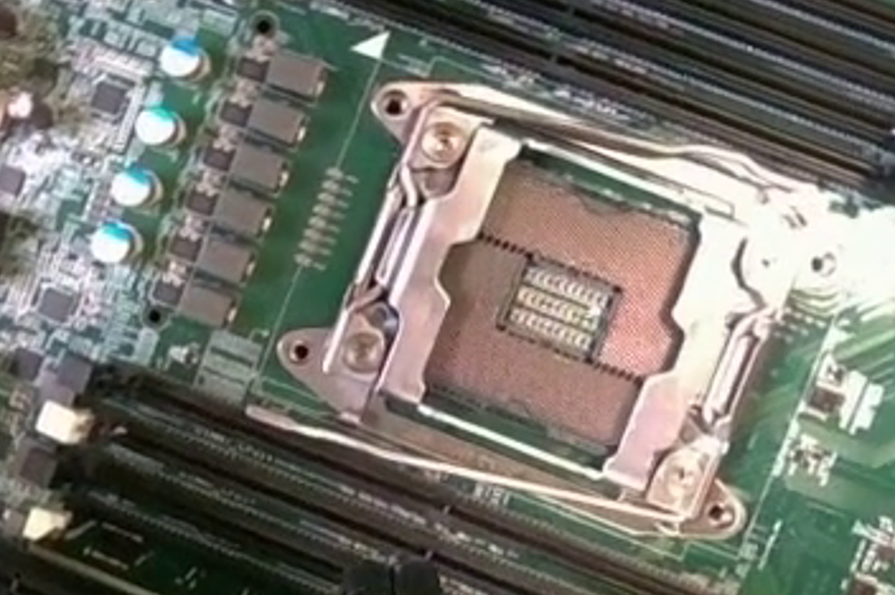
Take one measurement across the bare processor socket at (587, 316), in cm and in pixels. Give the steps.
Real span ≈ 8.2 cm
Endpoints: (362, 258), (756, 360)
Apparent span = sqrt((756 - 362)^2 + (360 - 258)^2) = 407 px
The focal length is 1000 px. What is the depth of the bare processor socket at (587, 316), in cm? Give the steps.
Depth = focal length * real span / apparent span = 1000 * 8.2 / 407 = 20.1 cm
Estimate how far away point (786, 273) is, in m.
0.202
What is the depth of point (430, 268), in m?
0.202
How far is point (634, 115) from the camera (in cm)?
20.7
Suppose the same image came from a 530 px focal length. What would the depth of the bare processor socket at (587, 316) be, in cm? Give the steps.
Depth = focal length * real span / apparent span = 530 * 8.2 / 407 = 10.7 cm
